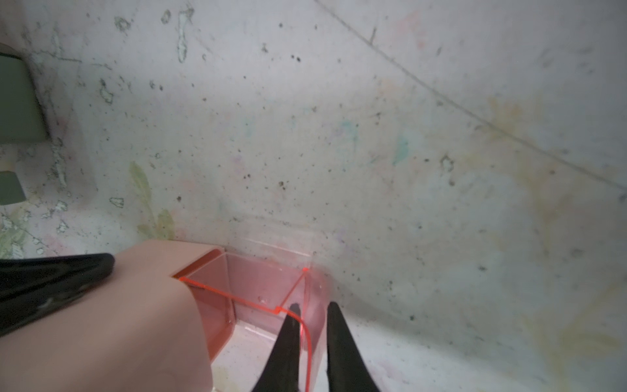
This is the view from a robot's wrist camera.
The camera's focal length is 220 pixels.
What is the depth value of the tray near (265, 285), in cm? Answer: Approximately 11.8 centimeters.
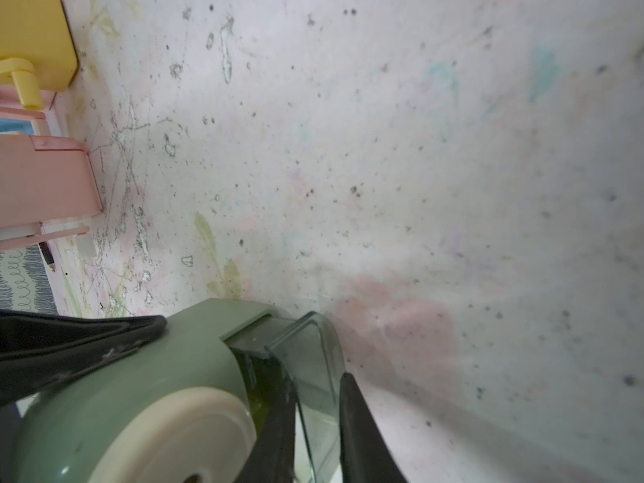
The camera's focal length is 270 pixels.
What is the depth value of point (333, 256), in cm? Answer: Approximately 10.2 centimeters.
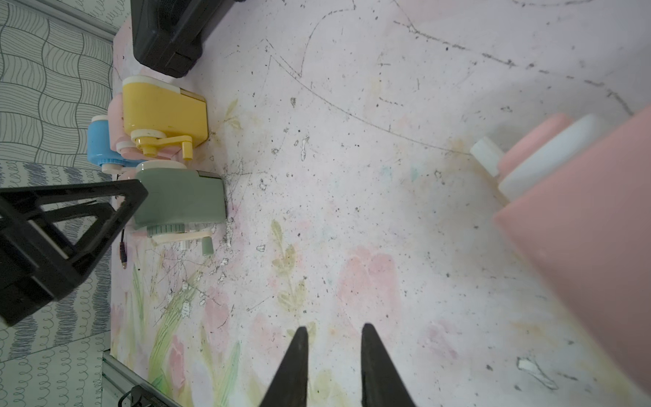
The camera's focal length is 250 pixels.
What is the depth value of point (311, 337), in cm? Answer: Approximately 22.5 centimeters.
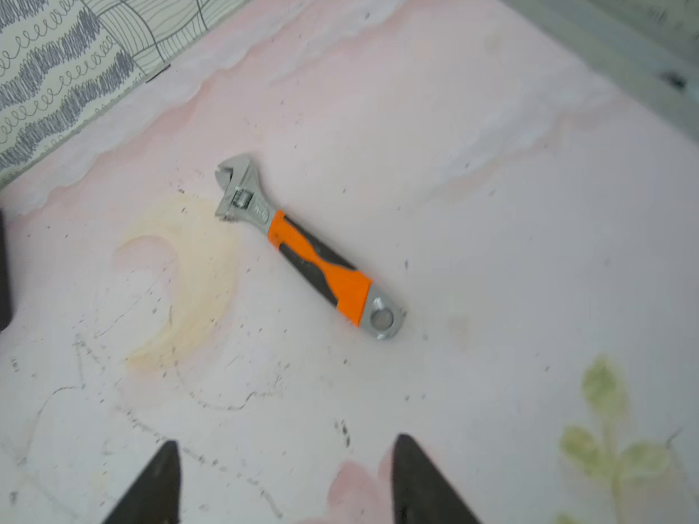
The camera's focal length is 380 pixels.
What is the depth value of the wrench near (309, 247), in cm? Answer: Approximately 26.4 centimeters.
